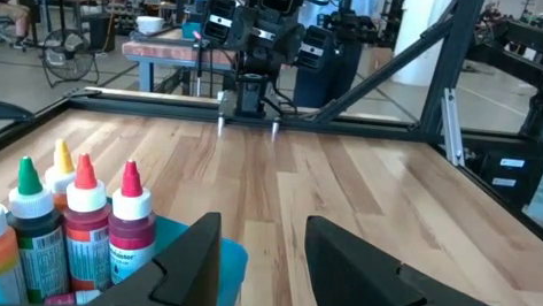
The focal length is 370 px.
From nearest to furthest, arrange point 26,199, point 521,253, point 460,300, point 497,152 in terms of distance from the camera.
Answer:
point 460,300 < point 26,199 < point 521,253 < point 497,152

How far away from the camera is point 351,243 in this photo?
3.39 inches

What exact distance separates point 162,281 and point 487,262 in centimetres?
42.6

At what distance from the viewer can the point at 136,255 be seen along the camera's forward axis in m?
0.266

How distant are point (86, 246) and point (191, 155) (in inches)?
12.68

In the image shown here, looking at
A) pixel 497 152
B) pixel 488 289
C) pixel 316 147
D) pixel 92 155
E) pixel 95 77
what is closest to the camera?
pixel 488 289

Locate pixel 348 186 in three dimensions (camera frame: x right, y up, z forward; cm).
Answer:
(10.7, -4.8, 53.8)

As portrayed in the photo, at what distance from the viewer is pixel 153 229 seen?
10.74 inches

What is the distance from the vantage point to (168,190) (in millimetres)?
465

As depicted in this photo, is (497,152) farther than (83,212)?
Yes

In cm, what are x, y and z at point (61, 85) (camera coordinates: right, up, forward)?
(-181.1, 58.2, 305.9)

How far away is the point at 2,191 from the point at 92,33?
3759 mm

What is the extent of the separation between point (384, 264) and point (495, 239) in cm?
44.3

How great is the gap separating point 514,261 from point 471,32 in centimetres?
51.0

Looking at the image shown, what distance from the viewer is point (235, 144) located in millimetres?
648

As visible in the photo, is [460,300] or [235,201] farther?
[235,201]

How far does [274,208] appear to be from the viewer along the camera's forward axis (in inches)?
17.84

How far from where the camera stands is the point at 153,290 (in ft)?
0.195

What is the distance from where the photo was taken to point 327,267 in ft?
0.293

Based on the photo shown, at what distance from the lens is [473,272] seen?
383 mm

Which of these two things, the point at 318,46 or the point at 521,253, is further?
the point at 318,46

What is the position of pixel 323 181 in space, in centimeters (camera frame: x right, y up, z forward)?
(7.3, -4.1, 54.6)

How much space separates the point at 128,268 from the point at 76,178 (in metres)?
0.078
